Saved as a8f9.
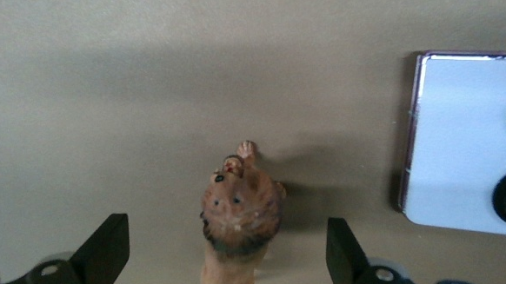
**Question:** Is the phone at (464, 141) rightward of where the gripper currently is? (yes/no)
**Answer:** Yes

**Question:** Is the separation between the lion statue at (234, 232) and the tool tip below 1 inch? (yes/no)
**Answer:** No

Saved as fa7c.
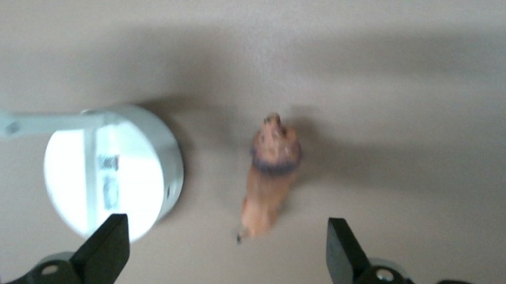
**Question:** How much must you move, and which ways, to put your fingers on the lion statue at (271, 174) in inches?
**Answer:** right: 0.9; up: 0.8; forward: 1.7

